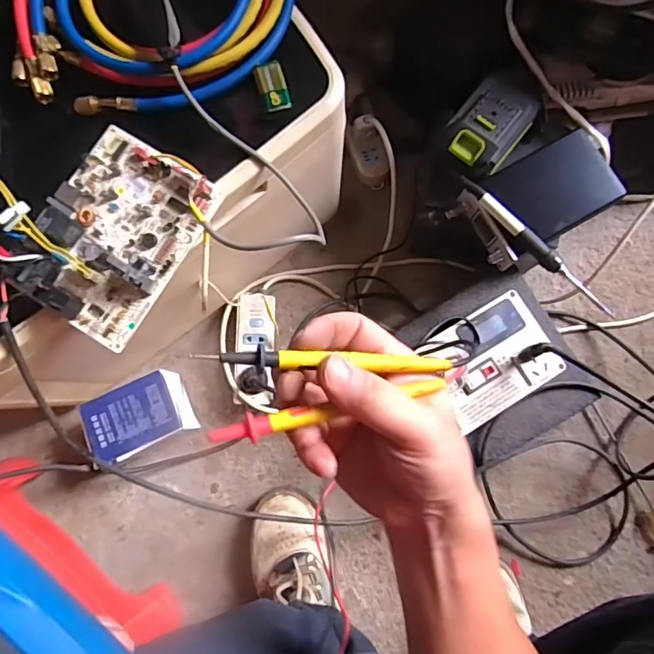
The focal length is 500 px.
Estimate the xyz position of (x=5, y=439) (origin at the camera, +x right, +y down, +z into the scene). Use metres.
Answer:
(-0.461, 0.161, 0.722)

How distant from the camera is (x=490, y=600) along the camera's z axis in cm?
29.5

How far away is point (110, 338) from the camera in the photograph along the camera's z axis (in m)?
0.423

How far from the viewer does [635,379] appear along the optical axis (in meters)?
0.696

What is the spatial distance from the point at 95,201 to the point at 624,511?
72.6 cm

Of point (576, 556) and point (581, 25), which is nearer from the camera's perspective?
point (581, 25)

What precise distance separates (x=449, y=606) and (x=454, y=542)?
0.135ft

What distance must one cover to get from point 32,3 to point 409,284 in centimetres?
53.4

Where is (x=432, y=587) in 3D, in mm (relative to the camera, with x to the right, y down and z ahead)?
(61, 150, 291)

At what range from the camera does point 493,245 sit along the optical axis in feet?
1.957

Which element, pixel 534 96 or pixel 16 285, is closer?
pixel 16 285

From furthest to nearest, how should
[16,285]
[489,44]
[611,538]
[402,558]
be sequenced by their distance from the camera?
[611,538] → [489,44] → [16,285] → [402,558]

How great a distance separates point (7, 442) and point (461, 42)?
2.670 ft

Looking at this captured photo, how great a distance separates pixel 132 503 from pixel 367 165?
586mm

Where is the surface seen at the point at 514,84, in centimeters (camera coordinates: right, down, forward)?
(21.9, -28.3, 58.6)

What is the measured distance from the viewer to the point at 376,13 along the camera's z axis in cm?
81.5

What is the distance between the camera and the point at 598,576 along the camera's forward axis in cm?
65.9

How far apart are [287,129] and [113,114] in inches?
6.23

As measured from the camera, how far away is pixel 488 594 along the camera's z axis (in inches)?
11.61

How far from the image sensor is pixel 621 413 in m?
0.673

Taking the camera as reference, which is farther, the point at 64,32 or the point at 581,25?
the point at 581,25

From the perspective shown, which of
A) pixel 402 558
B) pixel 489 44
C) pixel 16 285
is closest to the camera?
pixel 402 558

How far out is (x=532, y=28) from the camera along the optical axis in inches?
23.95
